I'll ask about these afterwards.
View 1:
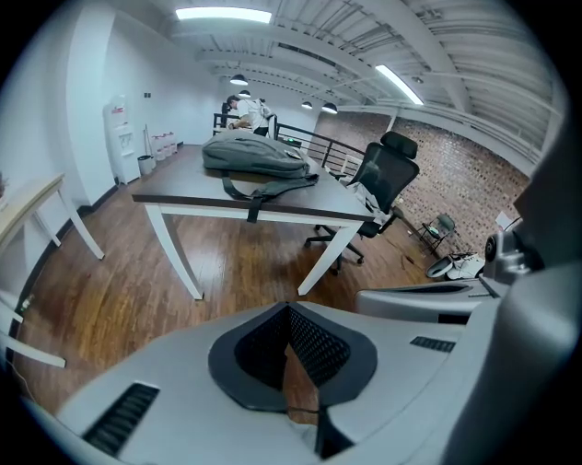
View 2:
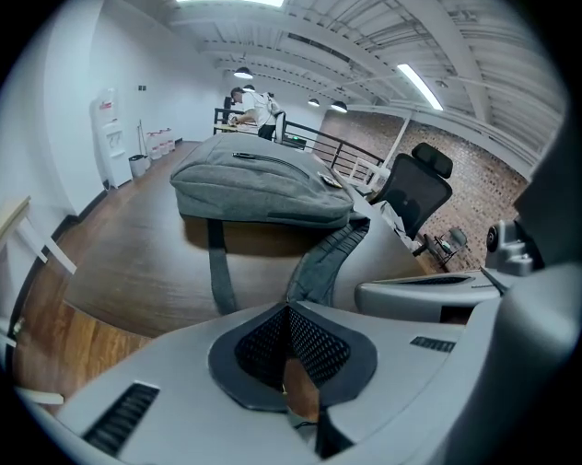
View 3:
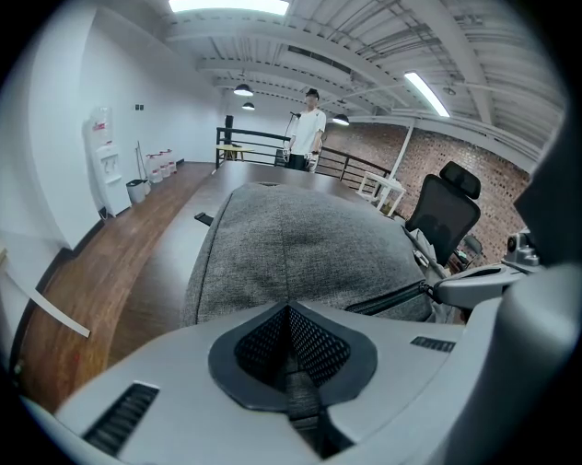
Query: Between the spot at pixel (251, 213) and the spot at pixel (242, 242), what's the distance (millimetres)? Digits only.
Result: 35
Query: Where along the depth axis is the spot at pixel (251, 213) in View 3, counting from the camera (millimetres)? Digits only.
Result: 139
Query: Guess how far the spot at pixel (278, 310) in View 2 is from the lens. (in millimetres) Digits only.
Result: 94
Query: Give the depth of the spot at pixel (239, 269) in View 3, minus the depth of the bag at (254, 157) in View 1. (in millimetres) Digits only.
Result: -339
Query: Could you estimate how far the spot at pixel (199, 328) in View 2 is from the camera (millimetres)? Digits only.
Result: 62
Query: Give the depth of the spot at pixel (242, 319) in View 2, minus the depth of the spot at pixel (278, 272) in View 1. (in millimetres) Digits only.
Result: -1047
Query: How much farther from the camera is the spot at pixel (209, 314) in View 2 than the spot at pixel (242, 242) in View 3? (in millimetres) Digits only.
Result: 33
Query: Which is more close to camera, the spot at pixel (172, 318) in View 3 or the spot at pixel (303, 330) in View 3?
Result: spot at pixel (303, 330) in View 3
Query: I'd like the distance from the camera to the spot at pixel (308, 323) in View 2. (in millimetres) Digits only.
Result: 78
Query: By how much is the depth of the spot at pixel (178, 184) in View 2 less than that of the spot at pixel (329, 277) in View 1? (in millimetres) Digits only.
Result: 1038
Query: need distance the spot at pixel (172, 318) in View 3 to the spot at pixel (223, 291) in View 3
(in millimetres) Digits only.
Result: 117
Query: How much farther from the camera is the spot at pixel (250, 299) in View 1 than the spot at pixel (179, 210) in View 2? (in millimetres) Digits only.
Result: 657
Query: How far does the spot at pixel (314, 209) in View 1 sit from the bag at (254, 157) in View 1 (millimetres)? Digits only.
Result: 279
